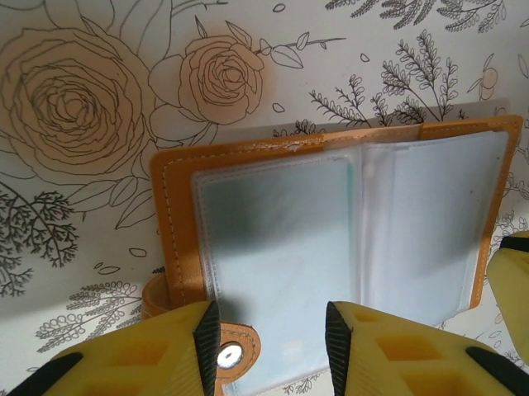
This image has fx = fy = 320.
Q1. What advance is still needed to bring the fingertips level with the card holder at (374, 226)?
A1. approximately 0.038 m

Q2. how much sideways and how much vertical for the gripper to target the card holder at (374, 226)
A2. right 0.039 m; up 0.008 m

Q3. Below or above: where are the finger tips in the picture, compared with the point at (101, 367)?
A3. above

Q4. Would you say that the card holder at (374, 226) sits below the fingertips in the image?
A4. no

